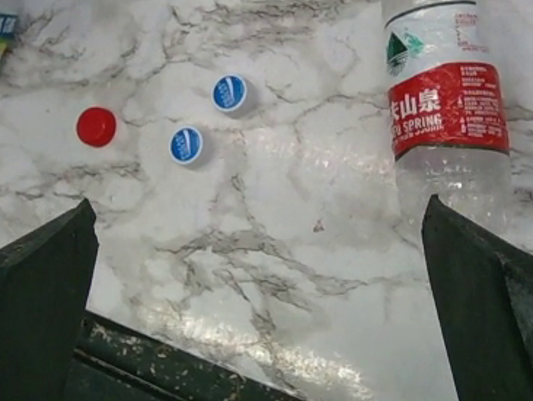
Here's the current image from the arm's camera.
Would a person facing the camera see the red cap at (95,123) to the left of the blue cap at (185,146)? Return JSON.
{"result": "no"}
If you edit the photo so the red cap at (95,123) and the blue cap at (185,146) trade places, would the red cap at (95,123) then be on the right or left of the blue cap at (185,146)? Return JSON.
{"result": "right"}
